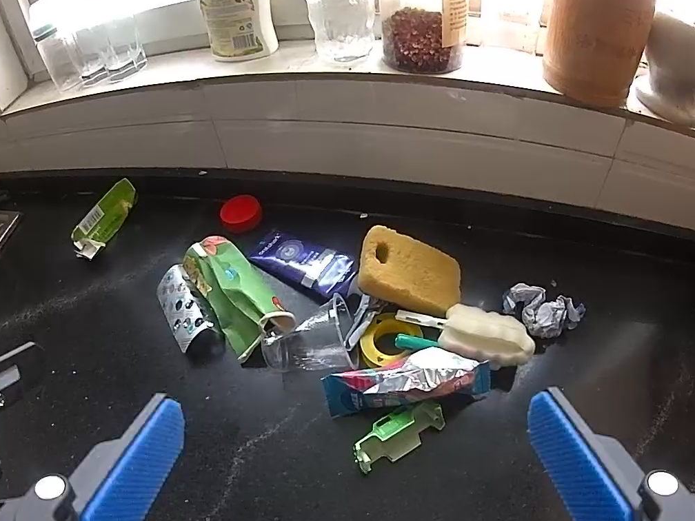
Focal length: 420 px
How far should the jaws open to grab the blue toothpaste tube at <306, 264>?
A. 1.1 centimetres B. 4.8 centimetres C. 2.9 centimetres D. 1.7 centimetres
B. 4.8 centimetres
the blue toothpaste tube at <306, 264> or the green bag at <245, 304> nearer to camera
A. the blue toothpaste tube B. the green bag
B. the green bag
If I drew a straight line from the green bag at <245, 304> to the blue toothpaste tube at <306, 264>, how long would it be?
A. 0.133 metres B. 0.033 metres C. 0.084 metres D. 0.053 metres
C. 0.084 metres
